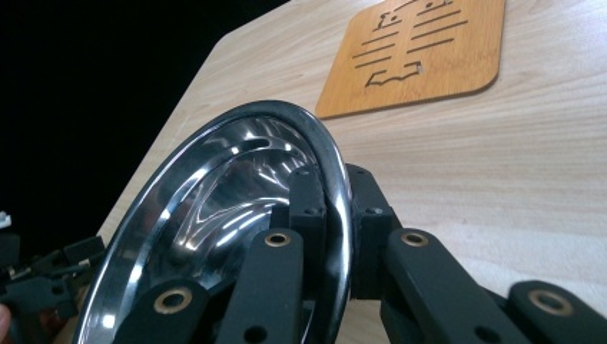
Check which of the spot at (211,151) and the spot at (392,122) is farther from the camera.
[A] the spot at (211,151)
[B] the spot at (392,122)
[B] the spot at (392,122)
Give the range difference of the spot at (556,168) relative to the spot at (571,273). Report lengths in cm.
2.2 cm.
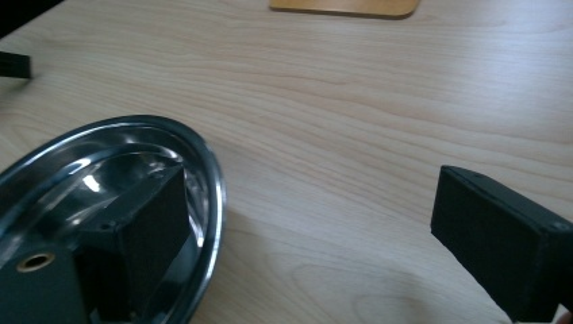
Check which of the spot at (261,100) and the spot at (31,45) is farther from the camera.
[A] the spot at (261,100)
[B] the spot at (31,45)
[B] the spot at (31,45)
